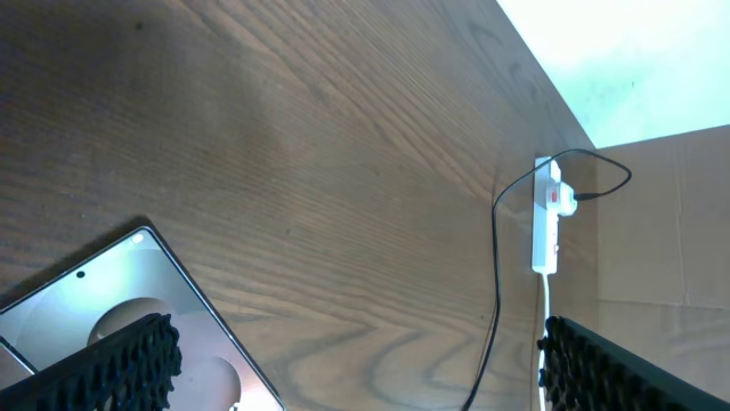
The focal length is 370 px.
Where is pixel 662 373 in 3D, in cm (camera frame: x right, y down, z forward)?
(5.2, 3.0, 6.5)

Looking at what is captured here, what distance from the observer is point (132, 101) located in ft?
0.70

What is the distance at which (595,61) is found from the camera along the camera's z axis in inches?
28.05

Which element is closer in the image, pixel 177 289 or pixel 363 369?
pixel 177 289

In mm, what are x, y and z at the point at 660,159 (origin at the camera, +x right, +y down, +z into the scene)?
(734, -118, 919)

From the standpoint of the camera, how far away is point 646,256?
88.8cm

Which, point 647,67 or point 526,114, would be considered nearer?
point 526,114

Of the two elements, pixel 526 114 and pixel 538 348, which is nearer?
pixel 538 348

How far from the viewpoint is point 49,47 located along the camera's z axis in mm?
189

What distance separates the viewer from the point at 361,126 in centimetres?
35.1

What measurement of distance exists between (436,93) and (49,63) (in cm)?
36.6

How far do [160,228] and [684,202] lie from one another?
42.42 inches

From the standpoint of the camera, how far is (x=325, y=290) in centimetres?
30.7

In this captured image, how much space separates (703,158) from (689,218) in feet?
0.48

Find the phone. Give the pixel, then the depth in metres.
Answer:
(103, 284), 0.190 metres

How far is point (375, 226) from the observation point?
0.36 m

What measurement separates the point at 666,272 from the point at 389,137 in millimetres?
849

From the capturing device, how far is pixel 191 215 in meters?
0.23
